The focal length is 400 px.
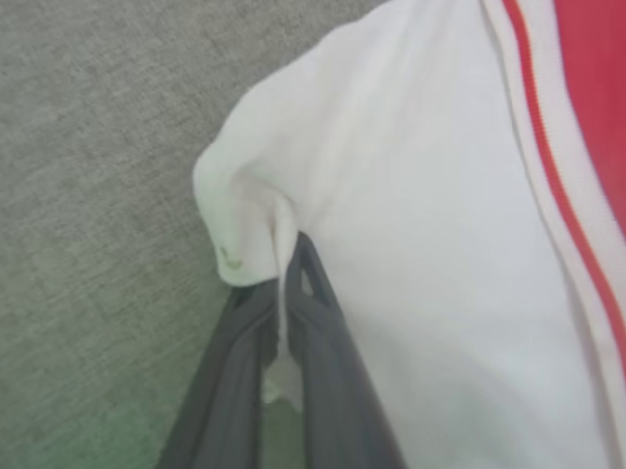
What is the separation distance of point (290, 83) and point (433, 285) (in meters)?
0.066

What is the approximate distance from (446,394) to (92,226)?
0.312 feet

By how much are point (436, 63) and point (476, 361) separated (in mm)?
82

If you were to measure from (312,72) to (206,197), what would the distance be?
1.83 inches

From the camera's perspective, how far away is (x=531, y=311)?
10.3cm

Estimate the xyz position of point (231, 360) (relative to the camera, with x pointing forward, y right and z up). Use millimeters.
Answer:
(69, -14, -22)

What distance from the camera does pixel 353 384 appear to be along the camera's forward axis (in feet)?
0.214

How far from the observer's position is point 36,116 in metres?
0.101

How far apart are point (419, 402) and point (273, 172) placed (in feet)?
0.213

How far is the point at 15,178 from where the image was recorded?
97mm

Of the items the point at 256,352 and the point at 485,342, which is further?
the point at 485,342

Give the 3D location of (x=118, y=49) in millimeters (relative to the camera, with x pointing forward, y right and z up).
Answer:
(106, -54, 51)

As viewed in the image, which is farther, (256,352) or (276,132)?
(276,132)

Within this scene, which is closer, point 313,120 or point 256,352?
point 256,352

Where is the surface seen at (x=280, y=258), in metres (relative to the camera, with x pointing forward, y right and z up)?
(0.088, -0.007, -0.005)

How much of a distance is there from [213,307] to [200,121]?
49 mm

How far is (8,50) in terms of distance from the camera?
0.103 meters

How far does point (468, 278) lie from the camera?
0.104 metres

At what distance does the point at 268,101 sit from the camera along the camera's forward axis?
10.4 centimetres

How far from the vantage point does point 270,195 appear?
96 millimetres

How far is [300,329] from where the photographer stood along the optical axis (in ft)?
0.255
